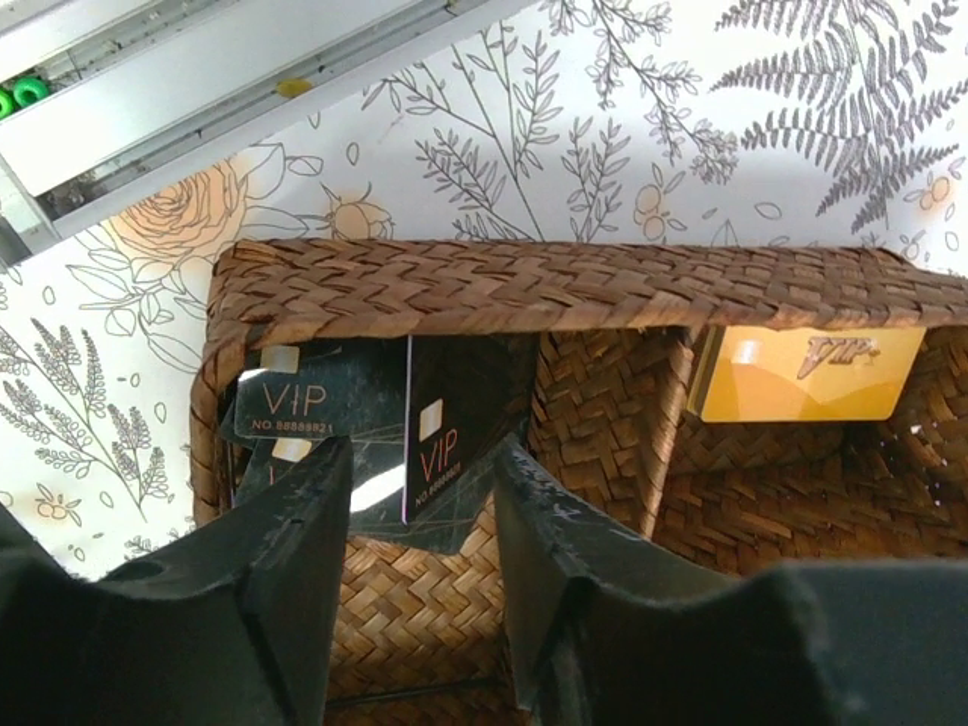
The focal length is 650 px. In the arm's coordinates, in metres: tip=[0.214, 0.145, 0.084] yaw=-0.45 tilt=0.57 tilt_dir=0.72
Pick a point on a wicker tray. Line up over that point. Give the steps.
Wicker tray: at (932, 483)
Going straight down, the gripper lands at: (380, 376)
Offset right in the image ~ 0.209 m
Offset up in the image ~ -0.056 m
Image right, in the arm's axes = (cos(yaw), sin(yaw)) = (cos(-0.45), sin(-0.45)) = (0.900, -0.435)
Image up, in the arm's axes = (-sin(yaw), cos(yaw)) = (0.435, 0.900)
Move = offset right * image right + offset up * image up = 0.209 * (0.900, -0.435) + (-0.056) * (0.435, 0.900) = (0.164, -0.141) m
New position = tip + move = (0.214, 0.145) + (0.164, -0.141) = (0.378, 0.004) m
Distance to move = sqrt(0.164**2 + (-0.141)**2) = 0.216 m
Lined up already (within 0.02 m)? 0.216 >= 0.02, so no
